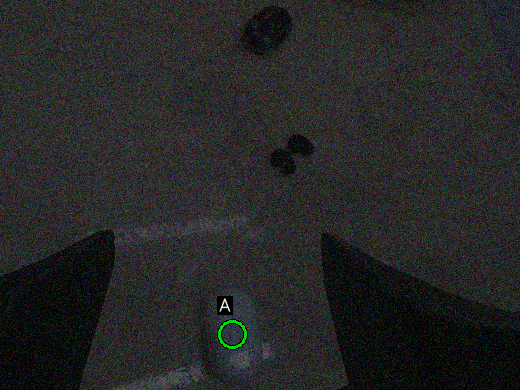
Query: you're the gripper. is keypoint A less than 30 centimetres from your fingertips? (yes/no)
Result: yes
